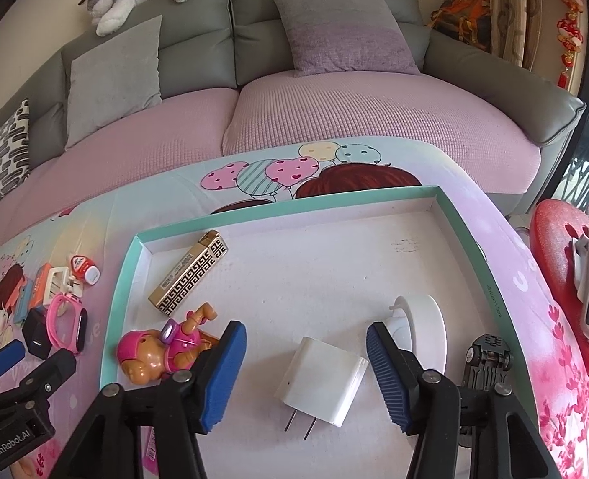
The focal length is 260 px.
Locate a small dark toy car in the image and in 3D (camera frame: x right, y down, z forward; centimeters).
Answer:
(487,361), at (12.0, 7.3, 11.3)

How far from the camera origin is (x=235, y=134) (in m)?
0.444

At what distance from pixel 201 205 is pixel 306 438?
0.800 ft

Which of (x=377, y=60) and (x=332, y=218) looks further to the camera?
(x=377, y=60)

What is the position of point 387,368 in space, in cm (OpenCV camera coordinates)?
(3.2, 4.4, 7.7)

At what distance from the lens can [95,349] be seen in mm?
170

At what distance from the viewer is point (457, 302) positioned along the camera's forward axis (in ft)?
0.538

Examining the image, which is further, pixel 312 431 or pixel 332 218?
pixel 332 218

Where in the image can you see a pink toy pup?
[161,351]

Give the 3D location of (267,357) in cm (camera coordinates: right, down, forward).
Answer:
(-1.9, 7.8, 16.0)

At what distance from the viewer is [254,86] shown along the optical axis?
2.148 feet

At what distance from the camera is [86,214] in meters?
0.304

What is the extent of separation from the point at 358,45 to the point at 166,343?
819 millimetres

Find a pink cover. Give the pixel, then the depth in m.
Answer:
(342, 109), 0.420 m

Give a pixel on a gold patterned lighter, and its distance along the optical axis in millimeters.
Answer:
(189, 277), 192 millimeters

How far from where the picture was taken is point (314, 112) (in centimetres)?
41.9

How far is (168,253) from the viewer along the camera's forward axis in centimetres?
22.9

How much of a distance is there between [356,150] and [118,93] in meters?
0.761

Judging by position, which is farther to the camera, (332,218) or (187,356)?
(332,218)

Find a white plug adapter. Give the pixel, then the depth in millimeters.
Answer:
(323, 379), 123 millimeters

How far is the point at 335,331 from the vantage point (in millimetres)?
166

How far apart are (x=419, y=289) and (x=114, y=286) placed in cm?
28.3
